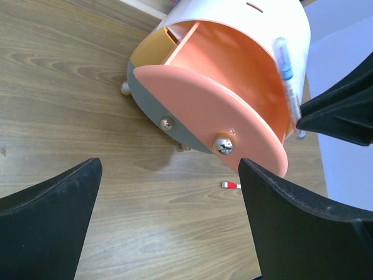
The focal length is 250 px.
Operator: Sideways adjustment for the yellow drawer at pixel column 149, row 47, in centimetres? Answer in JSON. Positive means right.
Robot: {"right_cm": -3.0}
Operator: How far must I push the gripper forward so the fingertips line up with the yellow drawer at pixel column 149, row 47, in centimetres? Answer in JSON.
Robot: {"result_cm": 18.9}
